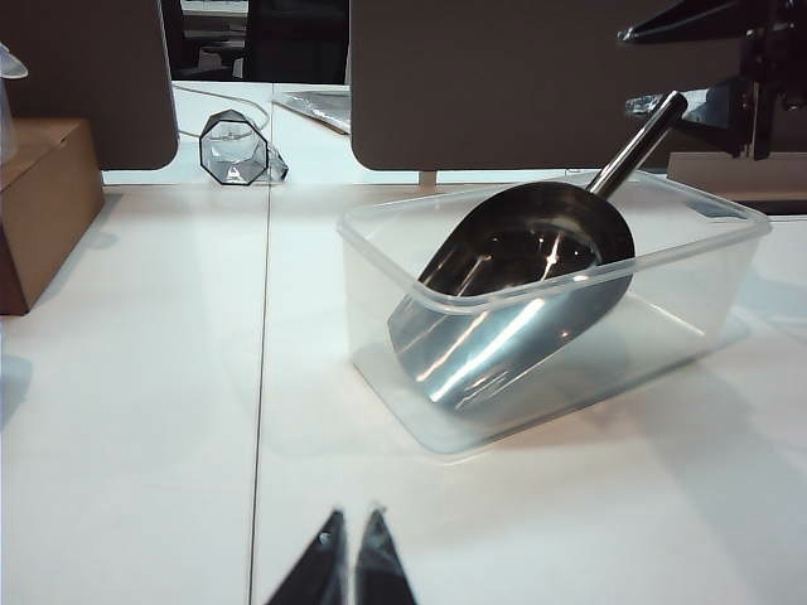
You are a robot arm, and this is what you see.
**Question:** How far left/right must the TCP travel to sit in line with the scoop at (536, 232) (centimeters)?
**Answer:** 8.0 cm to the right, more or less.

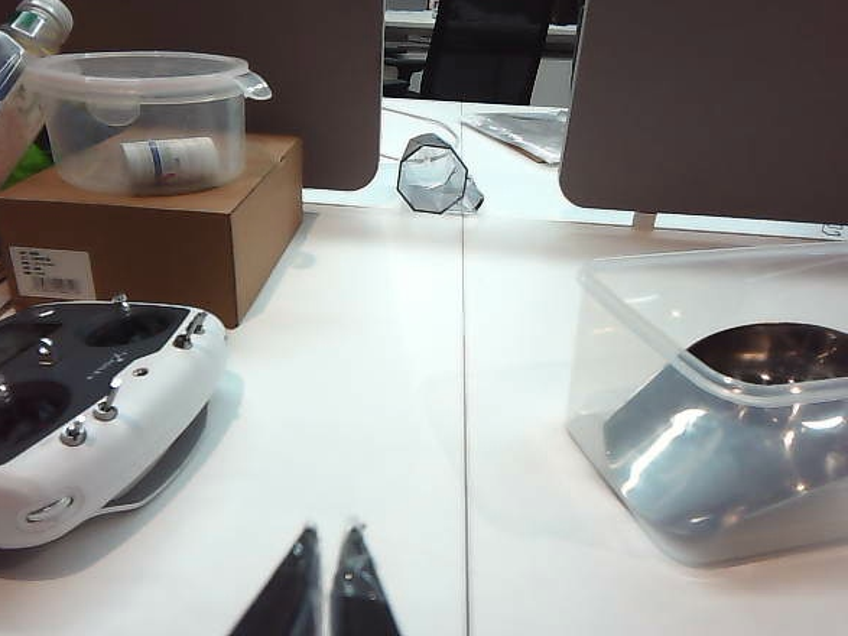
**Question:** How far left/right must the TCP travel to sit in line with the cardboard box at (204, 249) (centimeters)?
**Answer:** 13.4 cm to the left, more or less.

